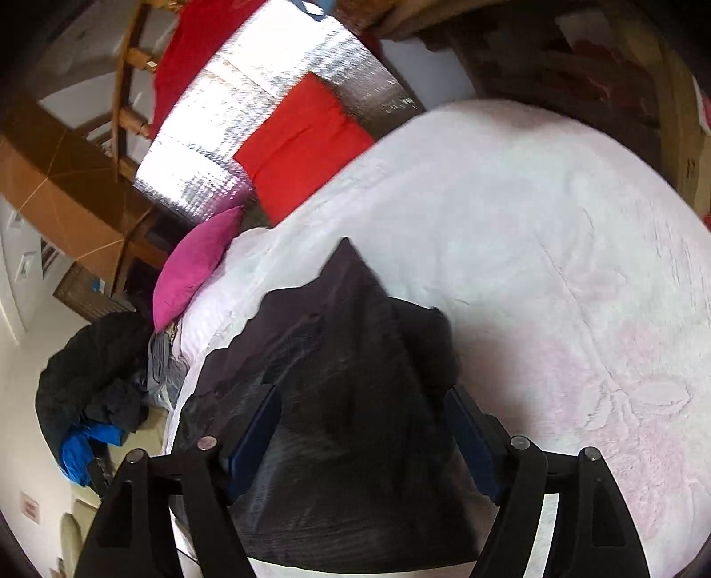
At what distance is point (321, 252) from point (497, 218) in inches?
11.04

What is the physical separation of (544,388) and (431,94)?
3.197 feet

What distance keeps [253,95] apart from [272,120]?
5.21 inches

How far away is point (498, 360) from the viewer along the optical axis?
17.5 centimetres

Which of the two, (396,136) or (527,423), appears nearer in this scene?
(527,423)

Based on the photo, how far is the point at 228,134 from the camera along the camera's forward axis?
2.458ft

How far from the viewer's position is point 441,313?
21.3 cm

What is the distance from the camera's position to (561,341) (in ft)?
0.486

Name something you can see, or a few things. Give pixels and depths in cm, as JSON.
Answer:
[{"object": "silver foil panel", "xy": [249, 125], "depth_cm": 73.6}]

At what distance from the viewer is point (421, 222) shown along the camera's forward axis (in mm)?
303

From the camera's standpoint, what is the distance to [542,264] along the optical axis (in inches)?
7.11

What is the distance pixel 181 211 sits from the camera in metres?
0.946

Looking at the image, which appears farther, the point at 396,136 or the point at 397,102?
the point at 397,102

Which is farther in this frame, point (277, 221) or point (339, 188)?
point (277, 221)

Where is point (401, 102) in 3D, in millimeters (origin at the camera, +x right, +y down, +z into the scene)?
(141, -701, 707)

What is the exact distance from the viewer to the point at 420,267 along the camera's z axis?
27.0 centimetres

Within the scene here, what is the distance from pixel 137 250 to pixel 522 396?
1.259 m

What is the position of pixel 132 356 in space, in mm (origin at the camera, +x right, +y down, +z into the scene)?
(-809, 156, 712)
